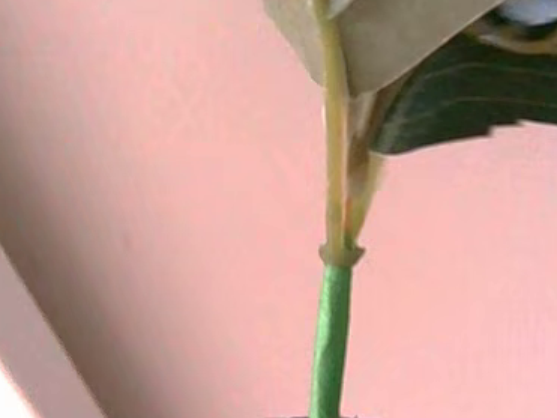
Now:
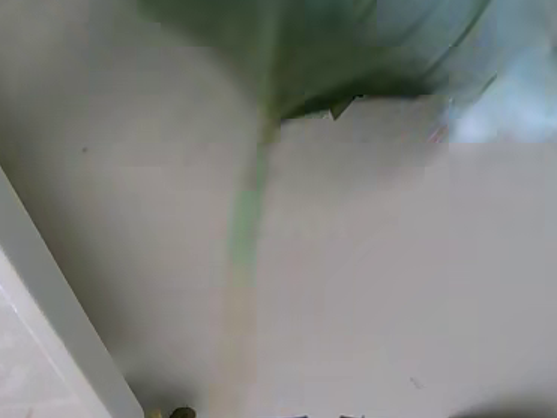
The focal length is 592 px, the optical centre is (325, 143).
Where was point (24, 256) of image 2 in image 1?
[45, 380]
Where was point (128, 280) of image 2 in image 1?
[182, 395]
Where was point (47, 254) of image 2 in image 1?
[77, 373]
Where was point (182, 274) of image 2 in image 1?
[250, 390]
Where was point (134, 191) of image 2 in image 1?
[188, 288]
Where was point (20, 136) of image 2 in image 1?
[45, 218]
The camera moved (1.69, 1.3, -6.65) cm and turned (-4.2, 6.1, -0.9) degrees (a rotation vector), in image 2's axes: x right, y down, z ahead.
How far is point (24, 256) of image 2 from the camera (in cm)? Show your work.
Same point in image 1: (45, 380)
Lens distortion: small
Corrected for the turn = (45, 380) rotated by (4.2, -6.1, 0.9) degrees = (-31, 338)
Parallax in y = 338 − 256 = 82 px
Pixels from centre = 338 − 143 = 195 px
Depth = (focal length × move down − pixels from centre × move ahead) ÷ parallax = (592 × 1.3 − 195 × (-6.65)) ÷ 82 = (769.6 − (-1296.75)) ÷ 82 = 2066.35 ÷ 82 = 25.2 cm
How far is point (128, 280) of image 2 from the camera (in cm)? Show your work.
Same point in image 1: (182, 395)
Lens distortion: small
Corrected for the turn = (182, 395) rotated by (4.2, -6.1, 0.9) degrees = (115, 350)
Parallax in y = 350 − 280 = 70 px
Pixels from centre = 350 − 143 = 207 px
Depth = (focal length × move down − pixels from centre × move ahead) ÷ parallax = (592 × 1.3 − 207 × (-6.65)) ÷ 70 = (769.6 − (-1376.55)) ÷ 70 = 2146.15 ÷ 70 = 30.7 cm
